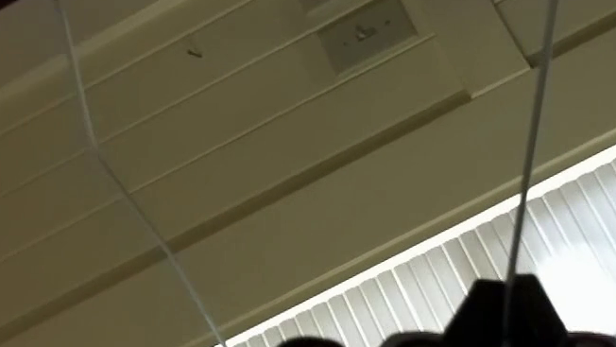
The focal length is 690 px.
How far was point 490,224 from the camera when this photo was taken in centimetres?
78.8

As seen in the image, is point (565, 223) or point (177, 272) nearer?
point (565, 223)

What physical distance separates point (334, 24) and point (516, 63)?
0.240 m

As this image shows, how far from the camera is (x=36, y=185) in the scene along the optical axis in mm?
967

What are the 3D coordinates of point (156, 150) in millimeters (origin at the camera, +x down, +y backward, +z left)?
(-28, -933, 195)

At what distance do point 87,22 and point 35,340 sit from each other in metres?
0.433

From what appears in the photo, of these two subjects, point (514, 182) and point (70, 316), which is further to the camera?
point (70, 316)

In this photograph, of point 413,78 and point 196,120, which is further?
point 196,120

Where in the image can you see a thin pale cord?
[537, 114]

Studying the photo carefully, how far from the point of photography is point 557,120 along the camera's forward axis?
78.6cm

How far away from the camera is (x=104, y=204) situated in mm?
930

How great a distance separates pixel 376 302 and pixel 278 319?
0.120m

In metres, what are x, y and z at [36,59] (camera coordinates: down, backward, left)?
(-0.154, -1.011, 0.369)

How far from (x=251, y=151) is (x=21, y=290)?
1.145 ft

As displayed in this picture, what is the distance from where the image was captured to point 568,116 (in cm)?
78.4

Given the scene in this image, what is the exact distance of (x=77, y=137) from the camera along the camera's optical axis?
0.971m

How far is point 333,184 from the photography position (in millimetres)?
847

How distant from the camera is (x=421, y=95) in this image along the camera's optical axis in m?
0.851
